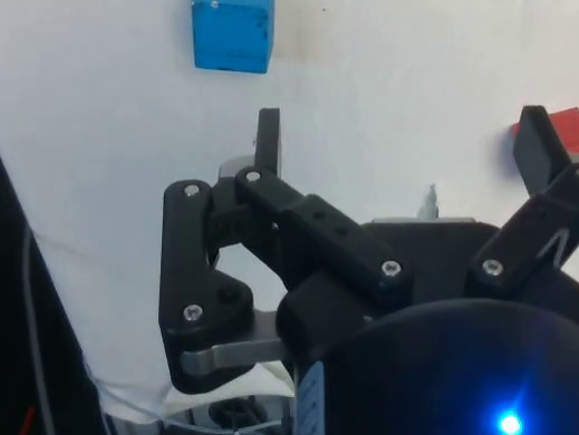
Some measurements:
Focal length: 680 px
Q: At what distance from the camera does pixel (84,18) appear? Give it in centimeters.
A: Maybe 50.3 centimeters.
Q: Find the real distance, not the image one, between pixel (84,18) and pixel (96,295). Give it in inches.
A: roughly 12.0 inches
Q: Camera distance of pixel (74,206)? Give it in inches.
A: Looks like 24.6 inches.
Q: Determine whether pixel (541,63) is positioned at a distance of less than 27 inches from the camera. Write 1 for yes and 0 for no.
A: 1
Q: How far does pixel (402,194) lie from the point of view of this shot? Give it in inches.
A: That's 23.2 inches.
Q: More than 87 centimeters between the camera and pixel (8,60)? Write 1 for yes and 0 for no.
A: 0
